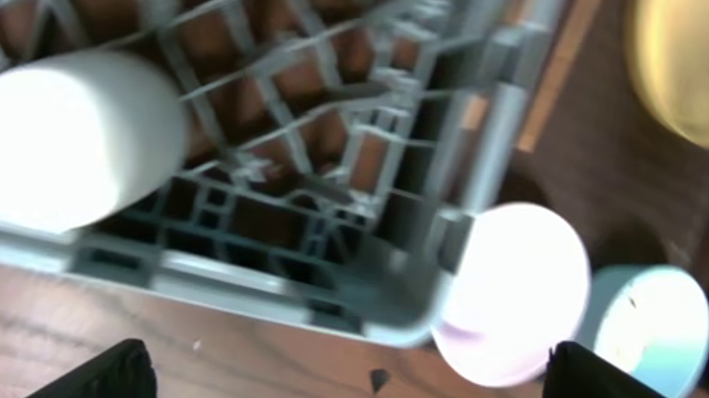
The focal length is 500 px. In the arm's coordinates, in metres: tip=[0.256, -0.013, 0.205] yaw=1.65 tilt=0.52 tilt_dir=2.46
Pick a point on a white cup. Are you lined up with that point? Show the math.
White cup: at (70, 126)
Going straight down, the gripper lands at: (211, 226)
Offset right in the image ≈ -0.057 m
Offset up in the image ≈ 0.049 m
Image right, in the arm's axes = (cos(yaw), sin(yaw)) = (cos(1.65), sin(1.65)) = (-0.079, 0.997)
Image up, in the arm's axes = (-sin(yaw), cos(yaw)) = (-0.997, -0.079)
Move = offset right × image right + offset up × image up = -0.057 × (-0.079, 0.997) + 0.049 × (-0.997, -0.079) = (-0.044, -0.061) m
Goal = tip + move = (0.256, -0.013) + (-0.044, -0.061) = (0.212, -0.074) m
Length of the move = √((-0.044)² + (-0.061)²) = 0.075 m
Lined up (within 0.02 m)? 0.075 ≥ 0.02, so no
